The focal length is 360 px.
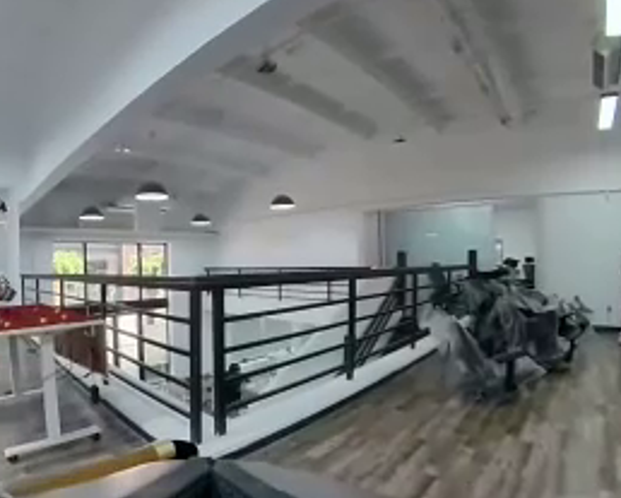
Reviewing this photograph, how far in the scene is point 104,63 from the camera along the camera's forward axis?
248.7cm

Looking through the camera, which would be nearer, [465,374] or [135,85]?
[135,85]

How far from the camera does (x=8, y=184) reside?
422.3 cm

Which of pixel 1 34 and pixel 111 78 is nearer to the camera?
pixel 111 78

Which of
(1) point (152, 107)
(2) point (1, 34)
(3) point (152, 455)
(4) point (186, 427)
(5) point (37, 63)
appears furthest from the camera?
(5) point (37, 63)

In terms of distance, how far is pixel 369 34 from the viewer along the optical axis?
3.76m

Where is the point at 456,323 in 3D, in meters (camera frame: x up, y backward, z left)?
(-0.540, -2.738, -1.111)

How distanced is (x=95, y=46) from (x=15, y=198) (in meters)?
3.20

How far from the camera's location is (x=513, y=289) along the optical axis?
3.50 m

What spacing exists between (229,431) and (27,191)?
14.805 ft

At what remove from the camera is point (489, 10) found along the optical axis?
126.26 inches

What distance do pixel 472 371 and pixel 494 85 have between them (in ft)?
12.31

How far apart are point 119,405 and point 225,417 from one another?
0.87 metres

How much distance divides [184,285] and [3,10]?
357.6 centimetres

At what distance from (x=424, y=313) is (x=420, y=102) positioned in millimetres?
3680

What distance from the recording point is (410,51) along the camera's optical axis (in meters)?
4.09

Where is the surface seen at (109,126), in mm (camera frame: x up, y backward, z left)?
(955, -2377, 1443)

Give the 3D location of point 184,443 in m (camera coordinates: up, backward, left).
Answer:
(-0.890, -1.437, 0.542)

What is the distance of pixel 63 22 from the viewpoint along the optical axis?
295.4 cm

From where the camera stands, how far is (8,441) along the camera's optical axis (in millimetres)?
1483

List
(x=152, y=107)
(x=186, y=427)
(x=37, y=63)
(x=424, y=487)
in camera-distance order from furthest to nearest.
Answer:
(x=37, y=63) → (x=152, y=107) → (x=186, y=427) → (x=424, y=487)

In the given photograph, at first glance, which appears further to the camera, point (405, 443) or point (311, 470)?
point (405, 443)

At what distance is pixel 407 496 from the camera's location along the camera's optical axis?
4.941ft
